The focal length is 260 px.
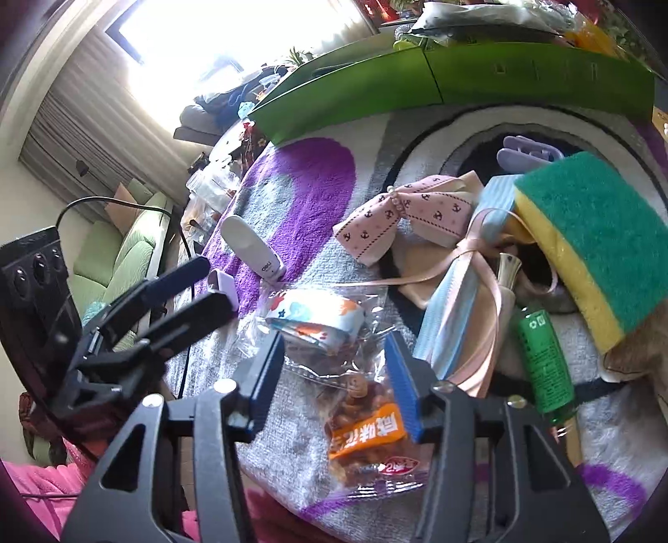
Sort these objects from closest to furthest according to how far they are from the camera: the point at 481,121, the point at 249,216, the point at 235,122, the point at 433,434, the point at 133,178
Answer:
1. the point at 433,434
2. the point at 481,121
3. the point at 249,216
4. the point at 235,122
5. the point at 133,178

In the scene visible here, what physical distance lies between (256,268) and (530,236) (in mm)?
184

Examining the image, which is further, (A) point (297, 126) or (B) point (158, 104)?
(B) point (158, 104)

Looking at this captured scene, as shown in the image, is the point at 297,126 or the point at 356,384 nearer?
the point at 356,384

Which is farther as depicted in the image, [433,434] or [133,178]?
[133,178]

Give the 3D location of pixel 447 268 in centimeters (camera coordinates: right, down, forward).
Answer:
(5.8, -0.2, 12.6)

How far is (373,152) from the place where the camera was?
22.2 centimetres

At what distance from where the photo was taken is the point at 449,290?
0.11m

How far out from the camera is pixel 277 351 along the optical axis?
10.3 centimetres

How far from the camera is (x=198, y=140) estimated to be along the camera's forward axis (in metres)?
1.36

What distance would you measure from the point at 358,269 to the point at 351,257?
0.01 metres

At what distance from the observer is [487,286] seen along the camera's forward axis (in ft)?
0.33

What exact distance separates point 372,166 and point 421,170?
5.0cm

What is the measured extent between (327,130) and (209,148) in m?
2.25

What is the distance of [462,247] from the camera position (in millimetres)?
112

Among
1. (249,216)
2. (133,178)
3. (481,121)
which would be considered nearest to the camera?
(481,121)

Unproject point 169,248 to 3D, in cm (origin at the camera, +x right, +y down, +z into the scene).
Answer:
(-152.8, -22.9, 198.8)

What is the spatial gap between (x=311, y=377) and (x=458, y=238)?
116mm

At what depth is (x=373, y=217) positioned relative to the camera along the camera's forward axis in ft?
0.49

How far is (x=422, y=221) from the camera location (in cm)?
13.5

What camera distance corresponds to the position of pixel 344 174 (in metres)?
0.23

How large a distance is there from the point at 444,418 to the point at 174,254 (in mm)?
2227

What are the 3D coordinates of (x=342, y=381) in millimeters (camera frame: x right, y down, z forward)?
(3, 57, 127)
